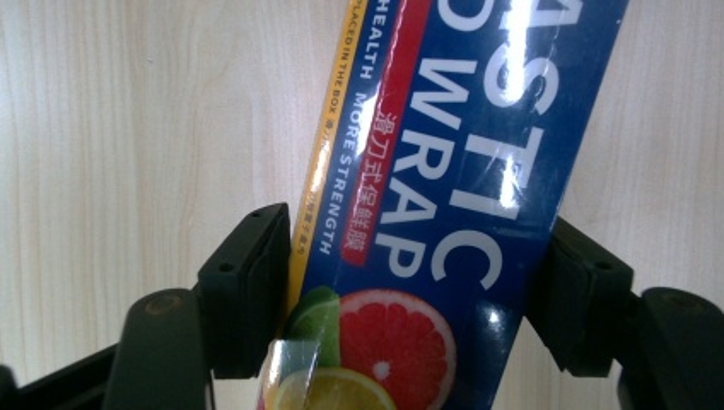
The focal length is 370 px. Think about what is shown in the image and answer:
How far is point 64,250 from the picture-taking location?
190mm

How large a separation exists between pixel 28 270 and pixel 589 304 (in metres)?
0.249

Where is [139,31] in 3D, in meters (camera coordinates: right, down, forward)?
(-0.109, -0.085, 0.179)

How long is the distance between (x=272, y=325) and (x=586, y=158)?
0.165 meters

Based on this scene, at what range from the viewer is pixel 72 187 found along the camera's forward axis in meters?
0.186

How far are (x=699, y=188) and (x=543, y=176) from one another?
6.67 inches

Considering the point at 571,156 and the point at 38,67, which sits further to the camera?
the point at 38,67

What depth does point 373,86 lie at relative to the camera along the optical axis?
6.0cm

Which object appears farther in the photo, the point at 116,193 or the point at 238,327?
the point at 116,193

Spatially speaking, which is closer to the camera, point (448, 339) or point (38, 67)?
point (448, 339)

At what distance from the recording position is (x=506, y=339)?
0.069 metres

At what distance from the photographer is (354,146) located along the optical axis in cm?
6.3

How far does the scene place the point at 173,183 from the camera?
185 mm

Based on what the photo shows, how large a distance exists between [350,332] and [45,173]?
20.1cm

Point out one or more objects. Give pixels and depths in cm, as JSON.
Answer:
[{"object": "box", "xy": [444, 171], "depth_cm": 6.2}]

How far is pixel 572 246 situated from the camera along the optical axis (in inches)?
2.85

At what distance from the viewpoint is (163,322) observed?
60 mm

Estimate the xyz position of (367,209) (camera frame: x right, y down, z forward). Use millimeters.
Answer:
(1, 1, 64)
